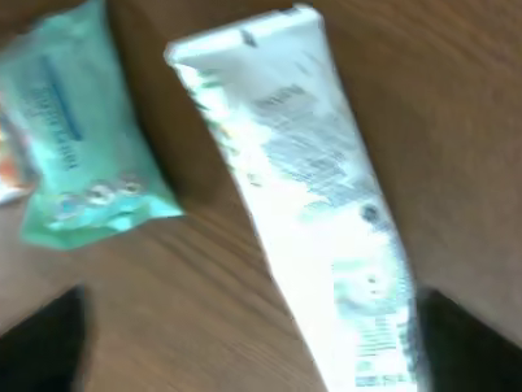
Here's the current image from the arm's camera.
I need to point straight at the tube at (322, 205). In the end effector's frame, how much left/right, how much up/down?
Move 3.4cm right and 3.0cm down.
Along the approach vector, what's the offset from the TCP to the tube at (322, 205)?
That'd be 9.5cm.
